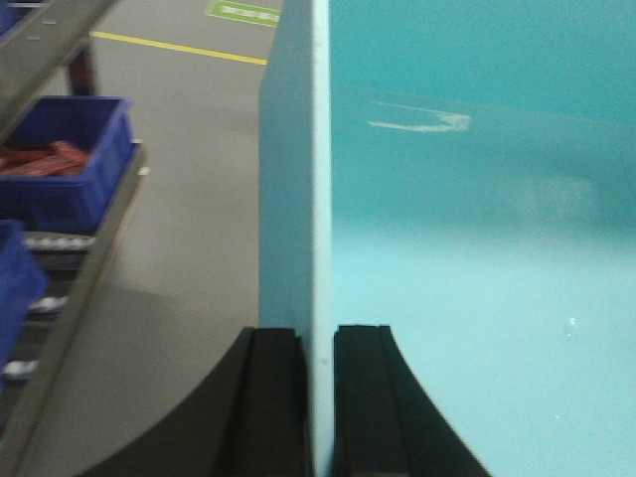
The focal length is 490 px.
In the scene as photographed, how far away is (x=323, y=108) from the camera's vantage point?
0.446 feet

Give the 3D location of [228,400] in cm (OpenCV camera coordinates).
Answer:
(-1.4, 3.2, 8.6)

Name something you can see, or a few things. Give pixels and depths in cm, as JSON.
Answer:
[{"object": "blue bin", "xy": [477, 248], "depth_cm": 24.0}]

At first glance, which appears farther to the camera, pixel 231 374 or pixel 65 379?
pixel 65 379

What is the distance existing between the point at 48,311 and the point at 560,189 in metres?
1.291

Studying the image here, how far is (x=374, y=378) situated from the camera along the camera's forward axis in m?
0.093

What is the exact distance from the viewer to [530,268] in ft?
0.785

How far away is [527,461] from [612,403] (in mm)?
56

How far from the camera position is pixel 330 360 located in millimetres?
102

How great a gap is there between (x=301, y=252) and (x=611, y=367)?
189 mm

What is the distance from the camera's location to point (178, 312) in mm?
1395

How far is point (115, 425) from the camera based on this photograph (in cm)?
122.6

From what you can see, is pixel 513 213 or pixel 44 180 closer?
pixel 513 213

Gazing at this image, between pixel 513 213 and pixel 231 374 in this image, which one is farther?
pixel 513 213

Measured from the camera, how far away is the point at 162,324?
1360mm

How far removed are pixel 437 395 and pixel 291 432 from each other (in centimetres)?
14.8

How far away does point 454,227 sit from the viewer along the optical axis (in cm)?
24.4

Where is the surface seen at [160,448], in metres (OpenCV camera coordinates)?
(-0.021, 0.034, 0.073)
